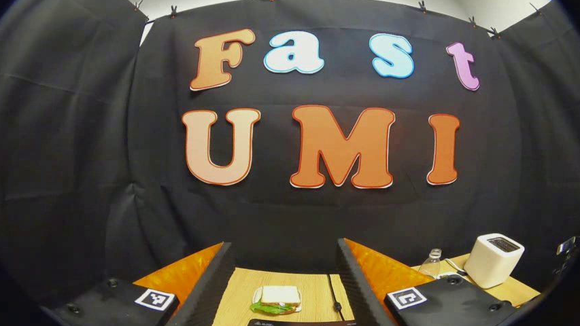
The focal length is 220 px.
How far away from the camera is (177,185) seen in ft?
2.490

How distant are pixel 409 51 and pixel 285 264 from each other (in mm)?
1062

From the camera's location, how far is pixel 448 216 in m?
0.666

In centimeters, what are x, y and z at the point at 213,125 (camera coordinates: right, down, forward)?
(-27.1, -14.7, 72.8)

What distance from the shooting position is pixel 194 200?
2.477 feet

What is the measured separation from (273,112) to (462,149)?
0.732 metres

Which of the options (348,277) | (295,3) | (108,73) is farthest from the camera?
(295,3)

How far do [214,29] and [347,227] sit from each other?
1081 mm

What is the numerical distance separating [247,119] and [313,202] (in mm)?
385

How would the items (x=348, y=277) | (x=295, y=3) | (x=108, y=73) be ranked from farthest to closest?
(x=295, y=3), (x=108, y=73), (x=348, y=277)

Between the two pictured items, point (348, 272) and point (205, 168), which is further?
point (205, 168)

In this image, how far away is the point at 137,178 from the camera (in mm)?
735

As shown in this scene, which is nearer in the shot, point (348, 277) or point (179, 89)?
point (348, 277)

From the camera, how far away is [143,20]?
73.8cm

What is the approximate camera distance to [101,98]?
22.81 inches

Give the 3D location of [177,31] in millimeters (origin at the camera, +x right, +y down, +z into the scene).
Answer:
(-553, -725, 774)

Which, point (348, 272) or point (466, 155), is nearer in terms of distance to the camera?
point (348, 272)

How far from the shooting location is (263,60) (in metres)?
0.722

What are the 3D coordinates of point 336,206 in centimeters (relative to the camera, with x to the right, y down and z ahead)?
(15.7, 16.8, 70.2)

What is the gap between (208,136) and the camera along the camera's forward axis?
0.731 meters

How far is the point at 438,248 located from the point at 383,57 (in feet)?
2.964

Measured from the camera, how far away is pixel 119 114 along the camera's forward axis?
2.243 ft

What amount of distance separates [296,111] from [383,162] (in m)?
0.344
